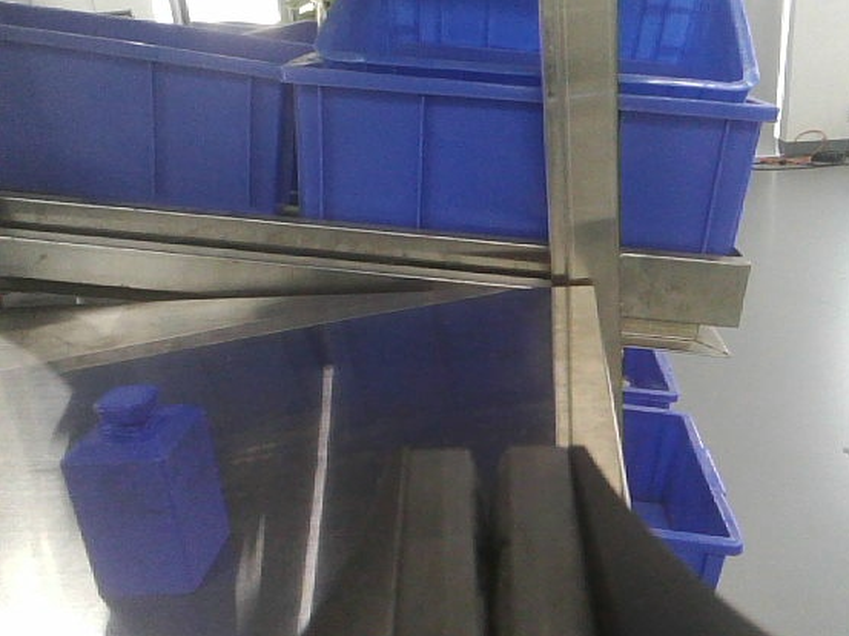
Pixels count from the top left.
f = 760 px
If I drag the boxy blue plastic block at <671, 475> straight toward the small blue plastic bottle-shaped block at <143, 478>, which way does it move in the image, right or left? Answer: left
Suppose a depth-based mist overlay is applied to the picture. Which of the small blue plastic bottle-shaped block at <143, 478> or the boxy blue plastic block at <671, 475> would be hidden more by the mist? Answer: the boxy blue plastic block
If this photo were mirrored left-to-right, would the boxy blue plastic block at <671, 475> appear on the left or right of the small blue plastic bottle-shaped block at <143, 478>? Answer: left
